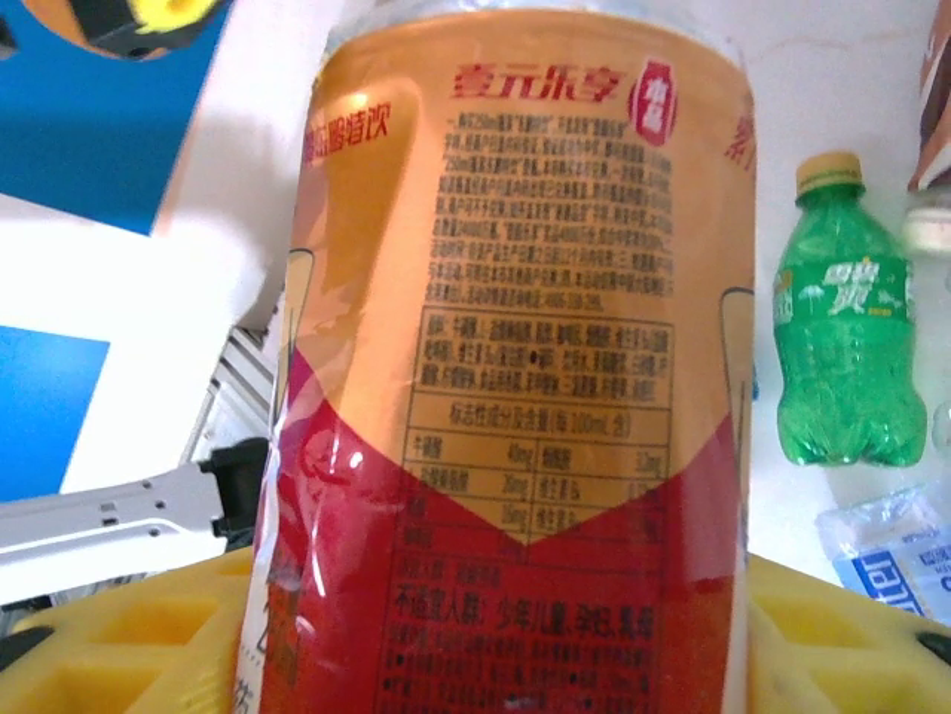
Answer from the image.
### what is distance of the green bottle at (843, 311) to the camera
I'd say 0.271 m.

